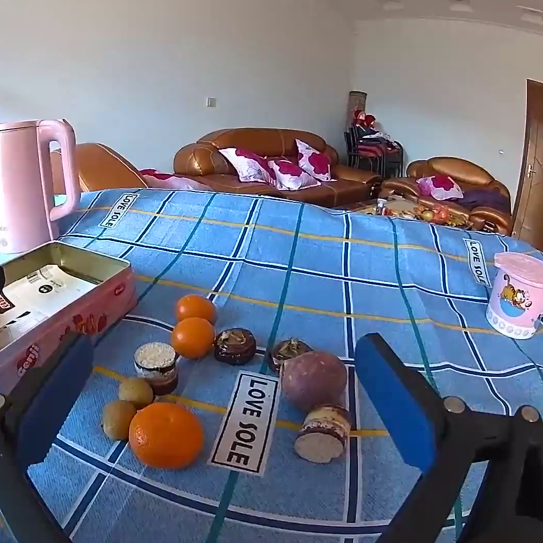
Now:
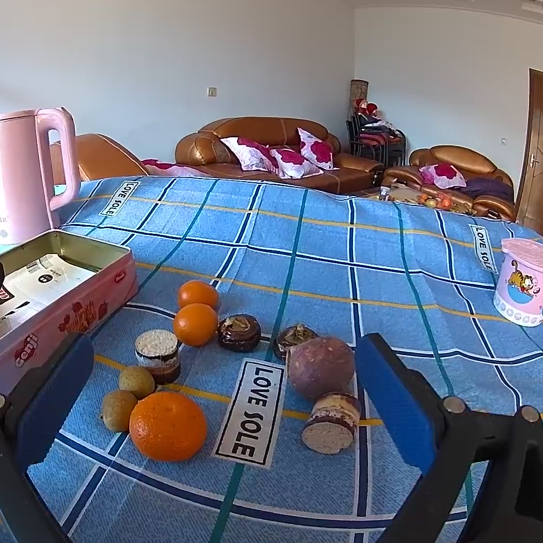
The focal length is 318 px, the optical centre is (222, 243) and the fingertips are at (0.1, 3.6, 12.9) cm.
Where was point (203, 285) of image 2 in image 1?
[200, 299]
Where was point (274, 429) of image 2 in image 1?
[267, 439]
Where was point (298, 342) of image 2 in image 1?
[291, 356]
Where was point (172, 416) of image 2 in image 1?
[170, 425]
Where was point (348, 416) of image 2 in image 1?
[338, 427]
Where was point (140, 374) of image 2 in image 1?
[139, 385]
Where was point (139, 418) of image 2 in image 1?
[138, 427]
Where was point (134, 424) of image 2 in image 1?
[134, 432]
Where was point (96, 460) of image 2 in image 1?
[96, 467]
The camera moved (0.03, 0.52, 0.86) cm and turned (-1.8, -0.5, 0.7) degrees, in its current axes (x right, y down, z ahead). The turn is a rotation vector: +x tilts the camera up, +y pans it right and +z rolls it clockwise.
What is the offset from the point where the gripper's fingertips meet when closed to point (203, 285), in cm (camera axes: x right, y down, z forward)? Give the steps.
Same point in image 1: (200, 299)
Lens distortion: small
Corrected for the turn = (200, 299) rotated by (1.8, 0.5, -0.7) degrees = (204, 289)
Disparity in y = 289 - 285 = 4 px, too small to triangulate
Estimated depth ≈ 29.8 cm
Right of the camera = (x - centre x) * depth / focal length = (203 - 222) * 29.8 / 318 = -1.8 cm
Down from the camera = (y - centre y) * depth / focal length = (285 - 243) * 29.8 / 318 = 3.9 cm
From the fingertips = (right, down, depth) - fingertips = (-1.8, 3.9, 29.8) - (0.1, 3.6, 12.9) = (-1.9, 0.3, 16.9) cm
Between the fingers? no
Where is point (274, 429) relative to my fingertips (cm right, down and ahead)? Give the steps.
Same point in image 1: (267, 439)
Lens distortion: too large to triangulate
Estimated depth ≈ 18.2 cm
Right of the camera ≈ 3.4 cm
Down from the camera ≈ 12.3 cm
From the fingertips = (right, down, depth) - fingertips = (3.4, 12.3, 18.2) - (0.1, 3.6, 12.9) = (3.3, 8.7, 5.3) cm
Between the fingers? no
